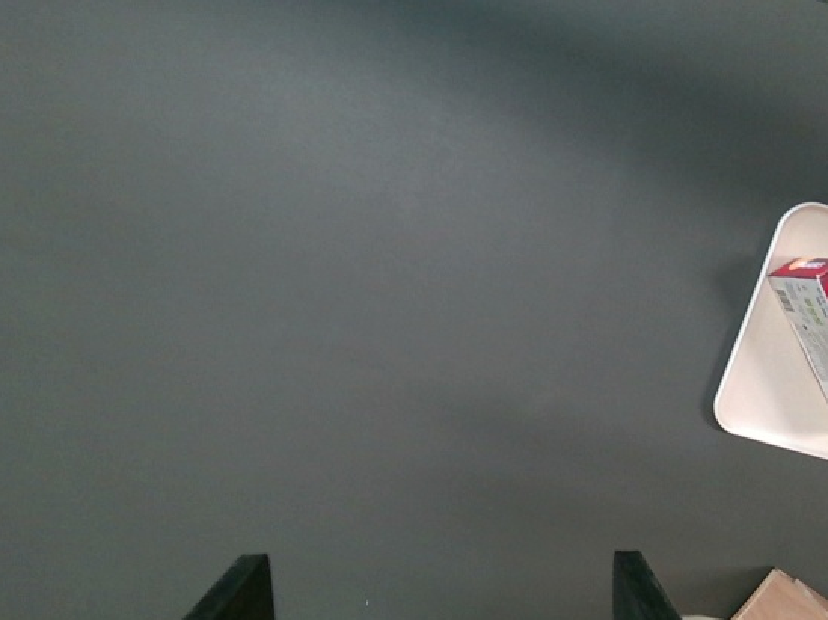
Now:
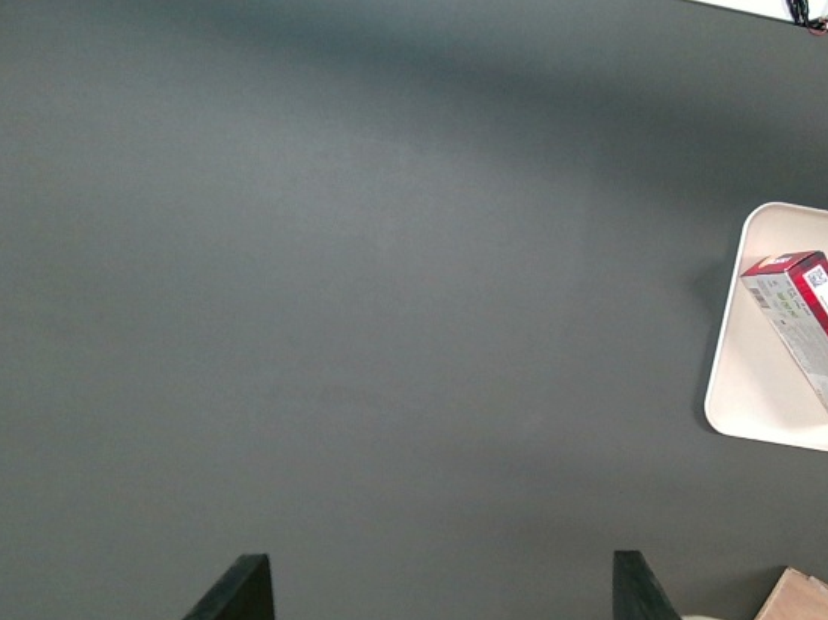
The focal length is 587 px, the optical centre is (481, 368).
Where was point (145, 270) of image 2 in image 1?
[156, 208]
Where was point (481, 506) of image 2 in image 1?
[479, 480]
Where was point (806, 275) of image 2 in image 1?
out of view
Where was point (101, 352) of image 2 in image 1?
[105, 288]
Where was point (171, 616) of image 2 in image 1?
[159, 558]
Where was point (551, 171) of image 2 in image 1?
[587, 146]
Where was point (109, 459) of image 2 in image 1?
[107, 398]
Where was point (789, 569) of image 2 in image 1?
[776, 570]
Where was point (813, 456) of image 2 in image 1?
[816, 463]
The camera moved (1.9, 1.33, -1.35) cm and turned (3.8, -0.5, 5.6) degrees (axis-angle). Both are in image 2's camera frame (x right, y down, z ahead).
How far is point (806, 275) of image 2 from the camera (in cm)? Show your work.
Same point in image 1: out of view, so can't triangulate
Estimated depth ≈ 54.9 cm
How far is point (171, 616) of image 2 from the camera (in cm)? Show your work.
Same point in image 1: (159, 558)
Lens distortion: small
With the camera's turn undone = (159, 558) rotated by (-3.8, 0.5, -5.6) degrees = (180, 632)
Parallax in y = 632 - 616 = 16 px
Pixels from centre = 632 - 368 = 264 px
Depth = (focal length × move down - pixels from centre × move ahead) / parallax = (587 × 1.33 - 264 × (-1.35)) / 16 = (780.71 - (-356.4)) / 16 = 1137.11 / 16 = 71.1 cm
